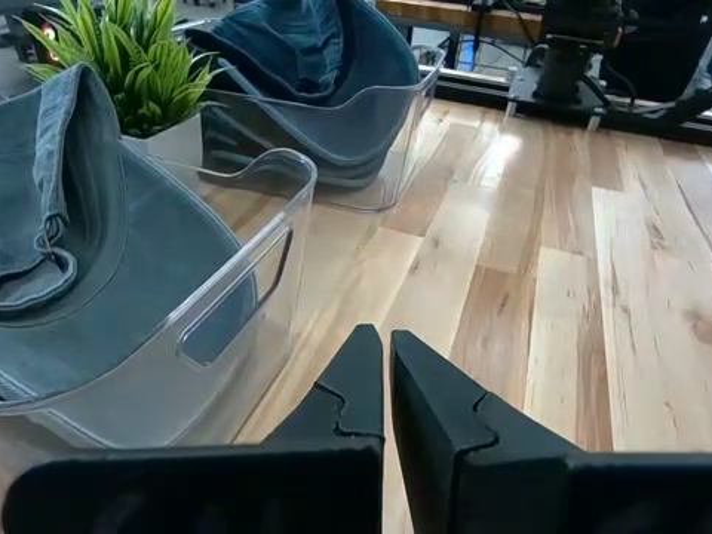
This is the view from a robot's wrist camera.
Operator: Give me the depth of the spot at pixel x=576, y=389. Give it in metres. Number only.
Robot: 0.267
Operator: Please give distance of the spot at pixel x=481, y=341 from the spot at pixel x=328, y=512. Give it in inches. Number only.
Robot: 10.7
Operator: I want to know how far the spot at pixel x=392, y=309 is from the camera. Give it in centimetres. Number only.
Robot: 31.5
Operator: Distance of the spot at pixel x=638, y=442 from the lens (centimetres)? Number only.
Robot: 24.0
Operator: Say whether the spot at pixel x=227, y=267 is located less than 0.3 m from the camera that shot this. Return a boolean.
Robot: True
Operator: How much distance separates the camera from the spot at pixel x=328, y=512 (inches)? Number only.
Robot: 1.4
